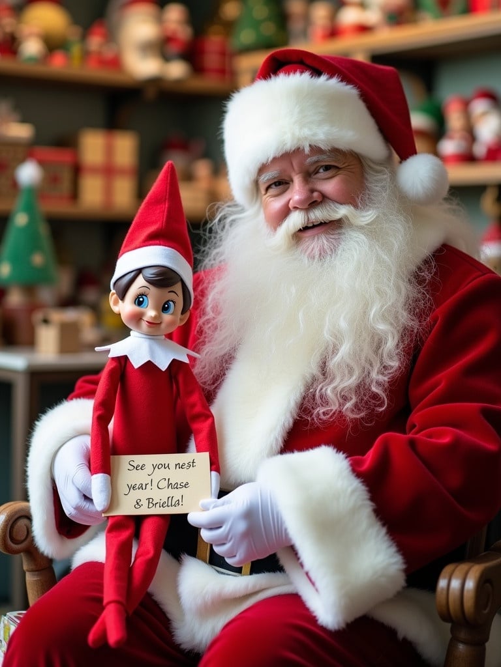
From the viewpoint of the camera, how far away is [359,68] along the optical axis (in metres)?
1.56

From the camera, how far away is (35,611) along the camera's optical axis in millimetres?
1296

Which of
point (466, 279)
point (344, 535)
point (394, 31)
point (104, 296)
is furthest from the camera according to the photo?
point (104, 296)

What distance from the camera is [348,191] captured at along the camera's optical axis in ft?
4.92

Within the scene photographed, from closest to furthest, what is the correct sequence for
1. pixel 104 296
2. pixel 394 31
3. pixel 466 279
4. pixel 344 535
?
pixel 344 535, pixel 466 279, pixel 394 31, pixel 104 296

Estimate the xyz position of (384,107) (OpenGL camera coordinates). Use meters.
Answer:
(0.22, 0.37, -1.54)

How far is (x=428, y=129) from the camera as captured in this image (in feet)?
9.05

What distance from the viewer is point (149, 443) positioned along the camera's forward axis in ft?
4.34

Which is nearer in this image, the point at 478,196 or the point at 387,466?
the point at 387,466

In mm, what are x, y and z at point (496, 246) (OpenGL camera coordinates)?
(680, 241, -2578)

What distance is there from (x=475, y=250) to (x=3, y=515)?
887mm

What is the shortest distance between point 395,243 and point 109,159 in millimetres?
1899

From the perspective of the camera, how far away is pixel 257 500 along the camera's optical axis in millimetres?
1217

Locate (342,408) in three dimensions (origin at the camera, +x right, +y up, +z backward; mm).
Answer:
(135, -110, -1368)

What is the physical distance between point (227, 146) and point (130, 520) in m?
0.70

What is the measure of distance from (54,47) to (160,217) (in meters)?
2.03

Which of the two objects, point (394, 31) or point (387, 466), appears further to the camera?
point (394, 31)

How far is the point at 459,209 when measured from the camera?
5.48 ft

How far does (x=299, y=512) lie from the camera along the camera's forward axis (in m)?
1.19

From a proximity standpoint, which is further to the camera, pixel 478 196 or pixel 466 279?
pixel 478 196

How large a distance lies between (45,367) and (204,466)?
125 cm

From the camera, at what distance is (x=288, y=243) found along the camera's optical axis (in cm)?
153

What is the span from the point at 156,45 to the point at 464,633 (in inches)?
99.2
